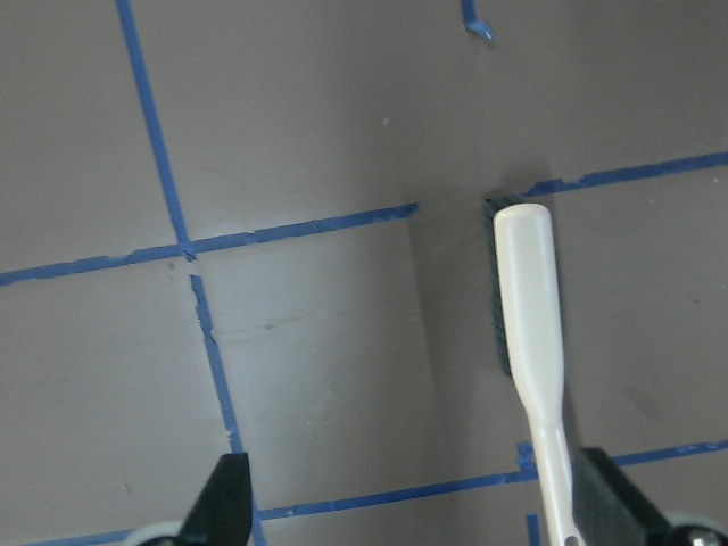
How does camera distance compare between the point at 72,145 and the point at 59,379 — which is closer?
the point at 72,145

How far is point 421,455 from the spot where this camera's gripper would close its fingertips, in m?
0.31

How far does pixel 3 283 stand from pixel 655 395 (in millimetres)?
540

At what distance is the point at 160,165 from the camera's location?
15.84 inches

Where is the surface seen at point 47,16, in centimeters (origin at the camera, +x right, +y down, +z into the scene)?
(-23.2, -18.8, 38.1)

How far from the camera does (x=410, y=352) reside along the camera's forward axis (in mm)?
432

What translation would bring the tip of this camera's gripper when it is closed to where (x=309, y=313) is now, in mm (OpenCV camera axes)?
(-59, -27, 265)

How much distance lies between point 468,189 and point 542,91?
8.9cm

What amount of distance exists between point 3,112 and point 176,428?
0.921 feet

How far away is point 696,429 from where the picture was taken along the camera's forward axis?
17.54 inches

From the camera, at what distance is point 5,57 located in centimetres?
38.6

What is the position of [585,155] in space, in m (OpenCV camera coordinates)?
(0.165, -0.091, 0.400)

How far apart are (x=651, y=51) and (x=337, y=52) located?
9.04 inches

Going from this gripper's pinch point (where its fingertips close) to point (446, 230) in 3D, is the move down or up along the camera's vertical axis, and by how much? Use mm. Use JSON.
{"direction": "up", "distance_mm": 92}

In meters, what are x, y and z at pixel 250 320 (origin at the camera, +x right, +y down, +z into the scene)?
(-0.094, 0.036, 0.427)

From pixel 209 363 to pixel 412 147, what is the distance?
23.8cm

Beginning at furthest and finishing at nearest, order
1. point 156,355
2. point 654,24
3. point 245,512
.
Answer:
1. point 156,355
2. point 654,24
3. point 245,512

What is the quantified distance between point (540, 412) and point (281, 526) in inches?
9.83

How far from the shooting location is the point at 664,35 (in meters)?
0.38

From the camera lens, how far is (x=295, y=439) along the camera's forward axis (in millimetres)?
448

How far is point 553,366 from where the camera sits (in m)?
0.38

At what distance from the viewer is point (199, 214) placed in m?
0.41

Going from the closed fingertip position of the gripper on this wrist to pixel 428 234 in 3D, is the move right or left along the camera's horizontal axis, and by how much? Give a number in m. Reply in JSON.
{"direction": "right", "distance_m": 0.035}

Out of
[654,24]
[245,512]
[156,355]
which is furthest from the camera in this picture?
[156,355]

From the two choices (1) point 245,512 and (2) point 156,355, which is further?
(2) point 156,355

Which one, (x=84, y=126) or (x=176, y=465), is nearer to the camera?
(x=84, y=126)

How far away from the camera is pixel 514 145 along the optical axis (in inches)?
15.69
